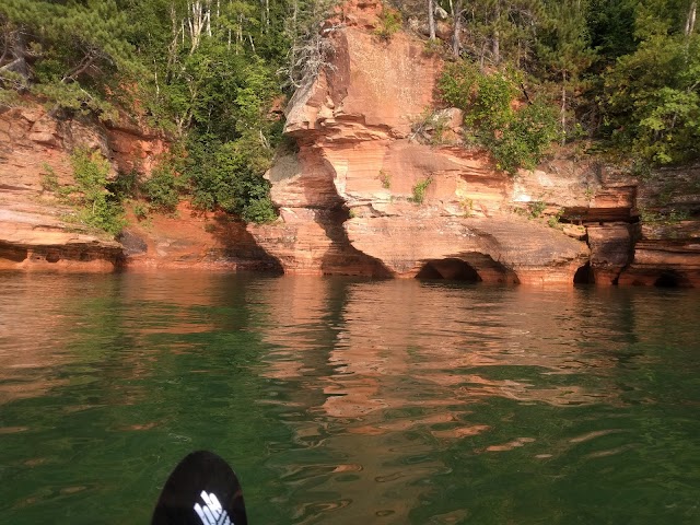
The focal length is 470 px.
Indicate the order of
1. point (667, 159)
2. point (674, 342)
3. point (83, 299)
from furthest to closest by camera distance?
point (667, 159), point (83, 299), point (674, 342)

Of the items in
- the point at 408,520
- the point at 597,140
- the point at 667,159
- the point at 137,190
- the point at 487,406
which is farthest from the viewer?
the point at 137,190

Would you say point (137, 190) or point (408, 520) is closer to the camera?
point (408, 520)

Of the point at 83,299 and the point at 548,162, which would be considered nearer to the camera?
the point at 83,299

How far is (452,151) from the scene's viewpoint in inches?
650

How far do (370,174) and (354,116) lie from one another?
2.09 m

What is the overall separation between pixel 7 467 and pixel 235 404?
148cm

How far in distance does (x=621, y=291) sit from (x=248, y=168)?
15282 millimetres

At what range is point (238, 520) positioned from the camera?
1.75 m

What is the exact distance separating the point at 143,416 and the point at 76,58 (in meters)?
19.3

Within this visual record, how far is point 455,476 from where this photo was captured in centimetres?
256

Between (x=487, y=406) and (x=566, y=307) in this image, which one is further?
(x=566, y=307)

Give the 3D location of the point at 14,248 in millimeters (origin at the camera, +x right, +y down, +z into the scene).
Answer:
(-11095, -453, 15641)

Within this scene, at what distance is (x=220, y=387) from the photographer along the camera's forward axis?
13.3 feet

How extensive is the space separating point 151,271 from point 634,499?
18.1m

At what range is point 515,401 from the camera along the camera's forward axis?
12.3 feet

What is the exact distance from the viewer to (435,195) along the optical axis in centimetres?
1638

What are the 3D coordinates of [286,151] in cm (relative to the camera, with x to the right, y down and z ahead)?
(-270, -468, 1991)

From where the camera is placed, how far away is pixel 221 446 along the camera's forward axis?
2.92 m

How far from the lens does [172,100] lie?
23.5 metres

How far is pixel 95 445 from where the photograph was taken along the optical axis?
9.33 feet

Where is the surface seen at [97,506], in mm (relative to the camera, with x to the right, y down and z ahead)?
(-1178, 1143, 2209)

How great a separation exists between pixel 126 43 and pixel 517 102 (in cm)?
1496
